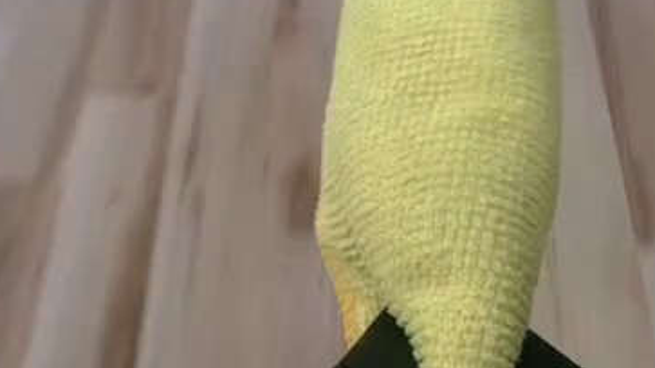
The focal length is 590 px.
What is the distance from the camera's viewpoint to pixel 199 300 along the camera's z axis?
9.58 inches

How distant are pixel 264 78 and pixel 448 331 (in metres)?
0.233

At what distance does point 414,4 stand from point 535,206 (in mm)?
44

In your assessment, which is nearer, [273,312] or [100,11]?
[273,312]

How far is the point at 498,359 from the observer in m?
0.073

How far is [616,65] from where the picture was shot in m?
0.297

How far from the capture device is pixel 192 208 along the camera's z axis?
262mm

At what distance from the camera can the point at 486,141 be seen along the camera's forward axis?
0.300 feet

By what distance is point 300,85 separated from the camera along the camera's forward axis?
0.292 metres

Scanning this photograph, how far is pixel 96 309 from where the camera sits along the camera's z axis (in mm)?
242

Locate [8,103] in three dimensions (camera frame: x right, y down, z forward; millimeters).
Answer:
(-145, -36, 287)

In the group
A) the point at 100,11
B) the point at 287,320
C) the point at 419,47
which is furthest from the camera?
the point at 100,11

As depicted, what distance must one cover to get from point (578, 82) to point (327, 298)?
6.75 inches

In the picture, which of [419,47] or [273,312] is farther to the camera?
[273,312]

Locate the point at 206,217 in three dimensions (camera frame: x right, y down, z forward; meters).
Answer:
(-0.051, 0.015, 0.260)

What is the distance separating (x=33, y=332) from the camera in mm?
238

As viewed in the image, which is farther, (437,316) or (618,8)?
(618,8)

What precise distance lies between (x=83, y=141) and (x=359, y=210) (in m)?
0.215

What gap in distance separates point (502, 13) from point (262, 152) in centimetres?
18.3

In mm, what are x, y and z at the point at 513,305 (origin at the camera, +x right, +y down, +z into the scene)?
(26, 17, 80)

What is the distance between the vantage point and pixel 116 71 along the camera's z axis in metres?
0.296

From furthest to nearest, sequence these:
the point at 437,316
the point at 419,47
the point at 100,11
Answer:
the point at 100,11 → the point at 419,47 → the point at 437,316

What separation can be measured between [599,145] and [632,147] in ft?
0.055
